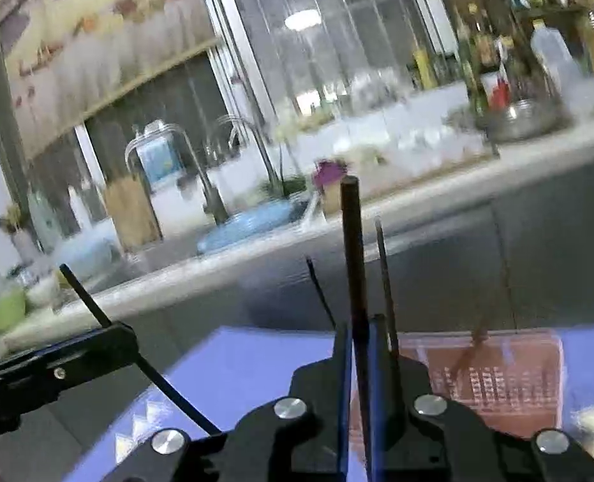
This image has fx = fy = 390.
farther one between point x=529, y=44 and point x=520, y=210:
point x=529, y=44
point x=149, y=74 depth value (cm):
126.4
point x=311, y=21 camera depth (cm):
129.3
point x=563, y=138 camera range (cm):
67.2
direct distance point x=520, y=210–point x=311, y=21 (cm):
105.7
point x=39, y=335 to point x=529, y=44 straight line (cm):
165.4
